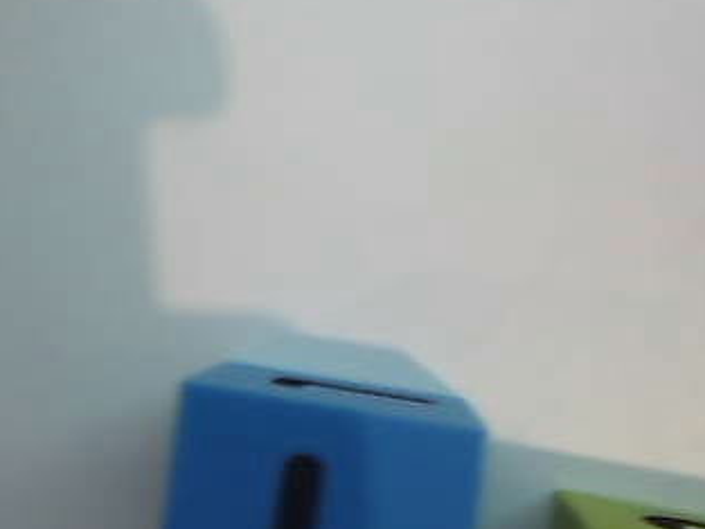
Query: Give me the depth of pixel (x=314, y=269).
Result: ~21.6 cm
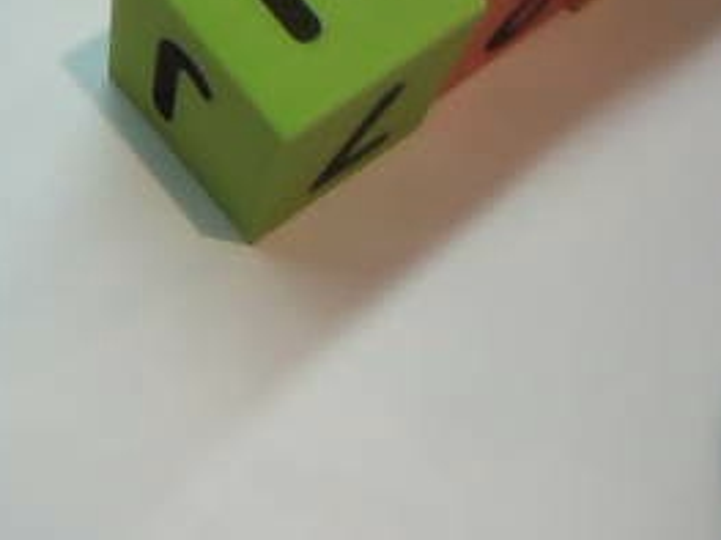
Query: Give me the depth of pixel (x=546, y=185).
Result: ~28.7 cm
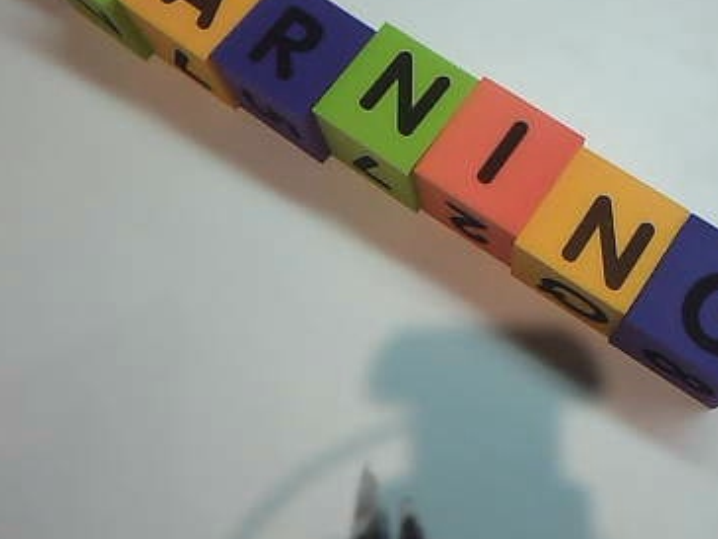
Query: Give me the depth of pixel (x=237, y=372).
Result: ~39.7 cm
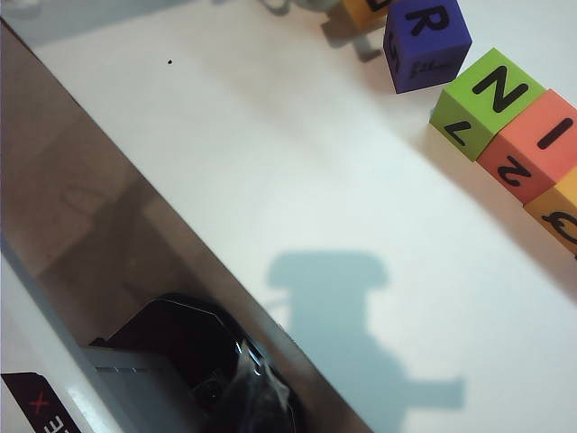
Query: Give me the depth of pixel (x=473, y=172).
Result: ~33.3 cm
